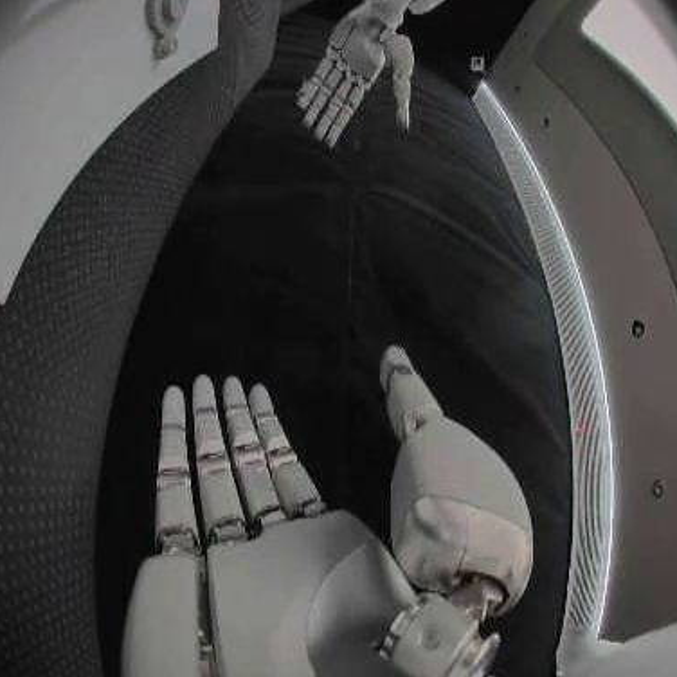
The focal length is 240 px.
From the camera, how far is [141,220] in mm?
217

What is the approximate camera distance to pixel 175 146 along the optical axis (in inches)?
9.50

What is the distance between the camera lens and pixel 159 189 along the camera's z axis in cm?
23.6

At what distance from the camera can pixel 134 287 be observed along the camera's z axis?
0.23 m

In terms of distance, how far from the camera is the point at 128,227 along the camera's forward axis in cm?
19.7
